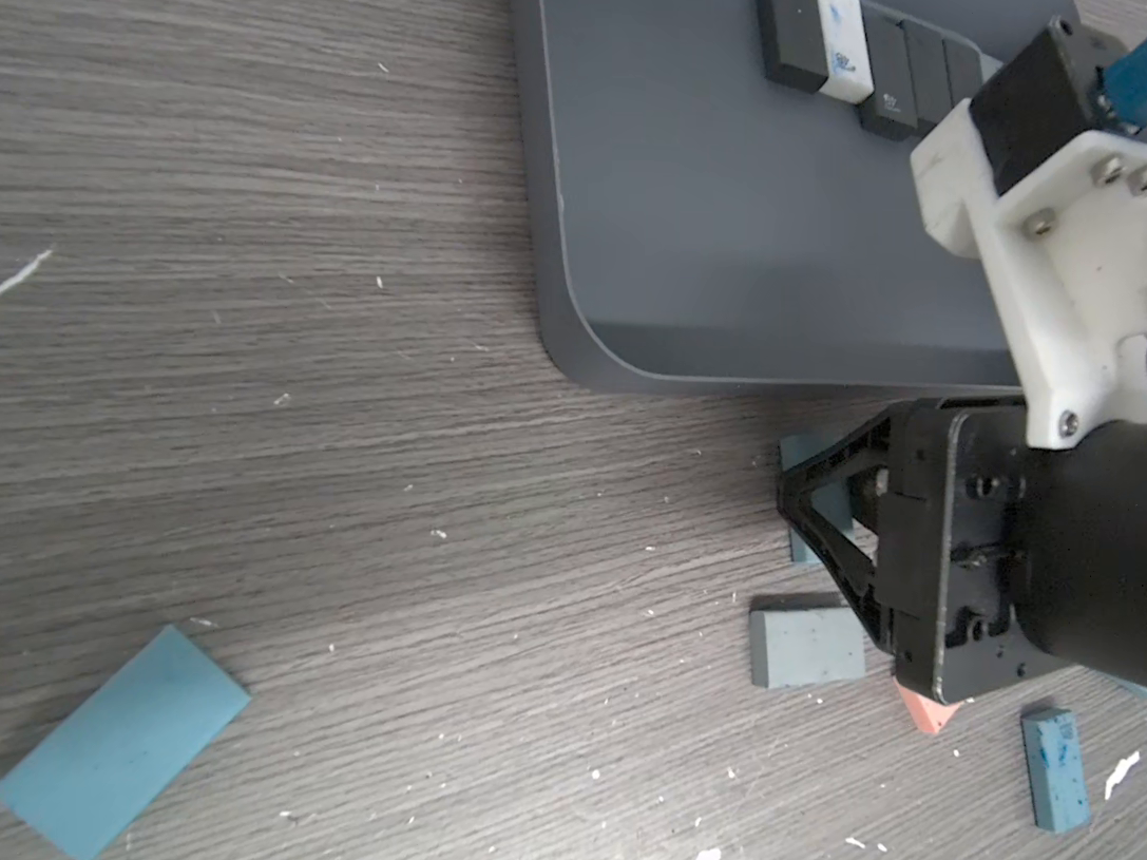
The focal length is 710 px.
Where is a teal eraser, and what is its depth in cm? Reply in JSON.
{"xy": [1045, 727], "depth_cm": 30.6}
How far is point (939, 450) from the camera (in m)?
0.161
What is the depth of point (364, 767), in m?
0.189
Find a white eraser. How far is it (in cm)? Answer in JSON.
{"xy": [840, 10], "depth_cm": 29.4}
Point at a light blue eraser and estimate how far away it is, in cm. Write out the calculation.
Position in the image: (137, 731)
Opposite edges: (81, 705), (164, 786)
Size in pixels = sqrt((164 - 81)**2 + (786 - 705)**2) = 116 px
Real size ~ 2.5 cm
Depth = focal length * real size / size in pixels = 710 * 2.5 / 116 = 15.3 cm
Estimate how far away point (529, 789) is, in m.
0.209
